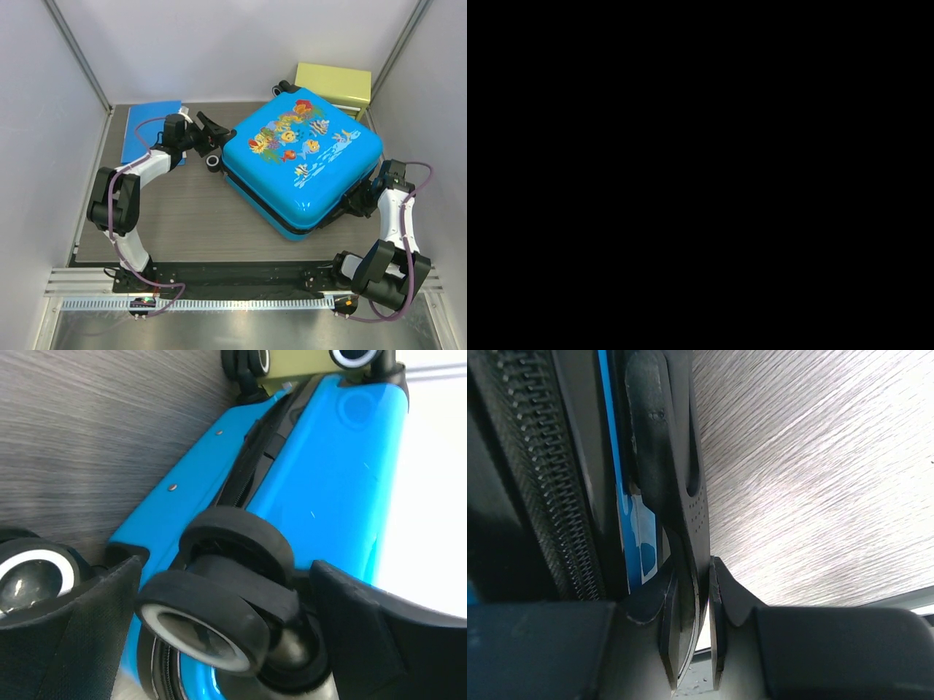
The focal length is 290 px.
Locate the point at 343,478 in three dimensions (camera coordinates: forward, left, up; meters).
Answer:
(0.218, -0.083, 0.037)

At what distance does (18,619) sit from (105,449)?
0.671 feet

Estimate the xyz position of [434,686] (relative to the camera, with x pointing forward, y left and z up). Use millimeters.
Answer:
(62, -44, -35)

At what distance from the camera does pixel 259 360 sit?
0.354 meters

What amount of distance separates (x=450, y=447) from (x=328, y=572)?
68.9cm

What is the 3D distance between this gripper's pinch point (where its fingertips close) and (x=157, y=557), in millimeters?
82

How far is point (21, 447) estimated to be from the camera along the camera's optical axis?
18.7cm

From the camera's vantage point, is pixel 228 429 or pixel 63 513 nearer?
pixel 63 513

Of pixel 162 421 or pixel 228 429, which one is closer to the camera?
pixel 162 421

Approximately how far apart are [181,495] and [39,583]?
0.433ft

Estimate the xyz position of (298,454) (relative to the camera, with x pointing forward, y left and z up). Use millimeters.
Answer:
(247, -55, 62)

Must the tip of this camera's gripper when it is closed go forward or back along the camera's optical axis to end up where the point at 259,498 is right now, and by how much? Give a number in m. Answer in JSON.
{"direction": "forward", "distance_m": 0.071}

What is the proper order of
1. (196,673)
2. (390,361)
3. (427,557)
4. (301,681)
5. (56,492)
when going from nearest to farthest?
(301,681), (196,673), (56,492), (390,361), (427,557)

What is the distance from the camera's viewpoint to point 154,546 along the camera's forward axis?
22.3 cm

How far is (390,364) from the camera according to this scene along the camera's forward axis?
0.962ft

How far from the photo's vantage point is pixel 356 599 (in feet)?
0.301

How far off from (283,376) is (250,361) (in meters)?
0.045

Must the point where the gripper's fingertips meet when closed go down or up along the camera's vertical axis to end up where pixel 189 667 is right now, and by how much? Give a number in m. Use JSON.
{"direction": "down", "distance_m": 0.061}

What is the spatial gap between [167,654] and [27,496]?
0.144m

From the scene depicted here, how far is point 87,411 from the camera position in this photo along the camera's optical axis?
22.4cm

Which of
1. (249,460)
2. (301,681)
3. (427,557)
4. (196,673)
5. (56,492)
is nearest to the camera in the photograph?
(301,681)

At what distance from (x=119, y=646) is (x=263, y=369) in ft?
1.174

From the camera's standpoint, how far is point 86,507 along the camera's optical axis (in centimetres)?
23.5

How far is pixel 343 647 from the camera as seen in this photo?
101 mm

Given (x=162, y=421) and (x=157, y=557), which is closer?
(x=157, y=557)

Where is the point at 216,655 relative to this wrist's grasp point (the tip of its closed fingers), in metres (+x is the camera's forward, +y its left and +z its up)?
(-0.030, 0.004, -0.036)

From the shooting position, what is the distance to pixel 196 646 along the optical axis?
0.401ft
